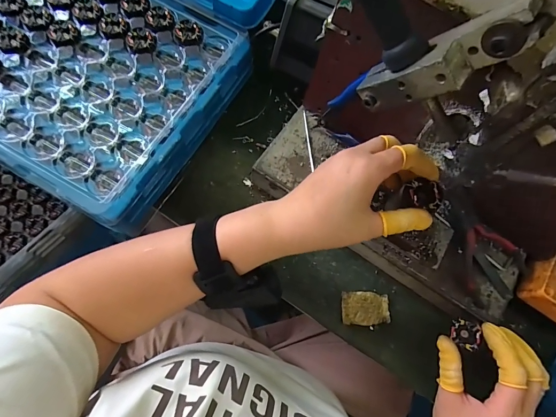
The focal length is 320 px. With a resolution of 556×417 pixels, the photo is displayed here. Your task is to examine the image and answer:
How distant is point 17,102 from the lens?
343mm

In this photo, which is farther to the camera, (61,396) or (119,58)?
(119,58)

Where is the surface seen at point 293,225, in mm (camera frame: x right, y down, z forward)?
(12, 13, 246)

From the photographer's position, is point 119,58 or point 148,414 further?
point 119,58

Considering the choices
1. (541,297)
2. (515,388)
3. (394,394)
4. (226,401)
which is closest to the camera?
(226,401)

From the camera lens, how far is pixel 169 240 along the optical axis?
0.267 meters

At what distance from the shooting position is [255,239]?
0.250m

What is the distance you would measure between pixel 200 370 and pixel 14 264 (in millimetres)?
432

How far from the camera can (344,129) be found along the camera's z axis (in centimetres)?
35.4

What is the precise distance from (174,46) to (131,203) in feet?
0.645

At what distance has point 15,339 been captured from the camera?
21.1 cm

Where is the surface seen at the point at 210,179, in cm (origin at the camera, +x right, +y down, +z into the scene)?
(-8.3, -3.6, 39.7)

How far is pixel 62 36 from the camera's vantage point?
14.44 inches

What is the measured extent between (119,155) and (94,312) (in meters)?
0.167

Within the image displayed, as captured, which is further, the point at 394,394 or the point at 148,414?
the point at 394,394

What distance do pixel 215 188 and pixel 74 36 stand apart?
23.6cm

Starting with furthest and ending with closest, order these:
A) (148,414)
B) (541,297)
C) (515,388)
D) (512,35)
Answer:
1. (541,297)
2. (515,388)
3. (148,414)
4. (512,35)

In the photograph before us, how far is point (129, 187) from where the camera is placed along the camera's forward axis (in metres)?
0.319

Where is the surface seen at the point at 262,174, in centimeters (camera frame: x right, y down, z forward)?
(-1.7, -3.8, 35.3)

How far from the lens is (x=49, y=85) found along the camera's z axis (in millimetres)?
353

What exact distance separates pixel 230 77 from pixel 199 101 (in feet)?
0.176

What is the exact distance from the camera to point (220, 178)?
397 millimetres

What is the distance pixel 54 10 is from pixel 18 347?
1.217 feet
